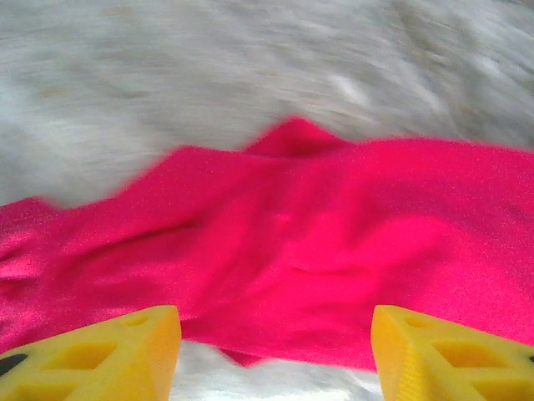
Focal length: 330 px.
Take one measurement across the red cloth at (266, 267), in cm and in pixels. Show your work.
Real size ≈ 14.6 cm
Opposite edges: (263, 357), (272, 130)
Size in the image = √((272 − 263)² + (357 − 130)²) = 227 px
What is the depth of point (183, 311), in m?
0.181
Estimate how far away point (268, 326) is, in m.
0.198
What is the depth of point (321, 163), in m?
0.205
